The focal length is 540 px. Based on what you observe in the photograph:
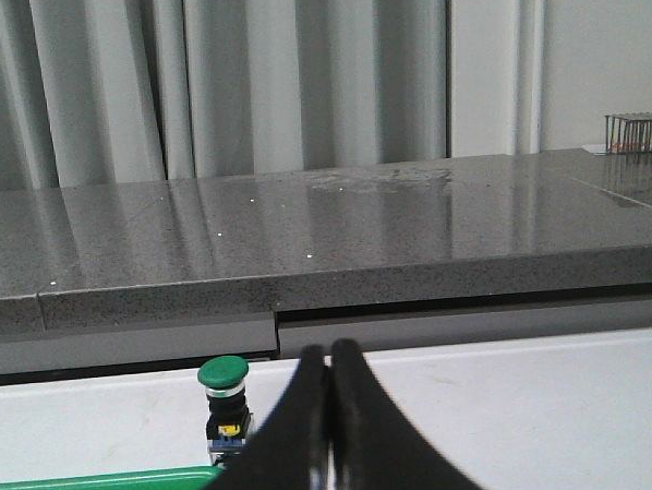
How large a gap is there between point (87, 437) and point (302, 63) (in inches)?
31.71

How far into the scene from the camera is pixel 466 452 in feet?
1.354

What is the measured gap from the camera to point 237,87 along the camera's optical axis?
1.107 m

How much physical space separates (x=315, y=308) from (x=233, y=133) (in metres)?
0.691

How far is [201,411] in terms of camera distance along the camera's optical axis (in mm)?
486

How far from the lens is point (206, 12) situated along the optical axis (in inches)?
40.19

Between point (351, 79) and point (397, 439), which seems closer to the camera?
point (397, 439)

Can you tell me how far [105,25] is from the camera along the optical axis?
1.020m

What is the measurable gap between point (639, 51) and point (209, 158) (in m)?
0.891

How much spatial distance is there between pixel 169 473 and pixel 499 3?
100.8cm

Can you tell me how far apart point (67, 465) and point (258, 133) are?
32.41 inches

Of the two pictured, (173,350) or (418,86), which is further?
(418,86)

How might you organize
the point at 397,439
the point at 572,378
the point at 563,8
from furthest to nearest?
1. the point at 563,8
2. the point at 572,378
3. the point at 397,439

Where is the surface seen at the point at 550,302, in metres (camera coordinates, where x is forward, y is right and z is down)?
(0.564, 0.233, 0.060)

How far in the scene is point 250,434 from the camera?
414 mm

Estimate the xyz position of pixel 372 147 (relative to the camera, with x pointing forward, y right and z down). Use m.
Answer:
(1.112, 0.096, -0.202)

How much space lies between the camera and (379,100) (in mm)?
1081

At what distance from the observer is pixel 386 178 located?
977 millimetres

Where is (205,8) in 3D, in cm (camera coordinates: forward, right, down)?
(101.7, -22.8, -44.8)

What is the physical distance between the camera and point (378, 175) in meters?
1.005

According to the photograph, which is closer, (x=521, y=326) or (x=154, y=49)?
(x=521, y=326)

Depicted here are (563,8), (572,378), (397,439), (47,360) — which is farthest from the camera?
(563,8)

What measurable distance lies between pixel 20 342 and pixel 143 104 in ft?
2.133
